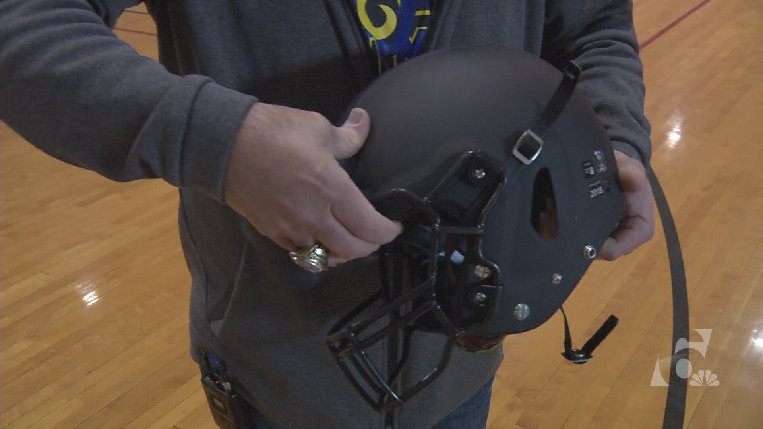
Would the football helmet make it through a 10 inches-wide passage? (Y/N)

Y

What's the depth to the football helmet in inches? Just the number.

32.3

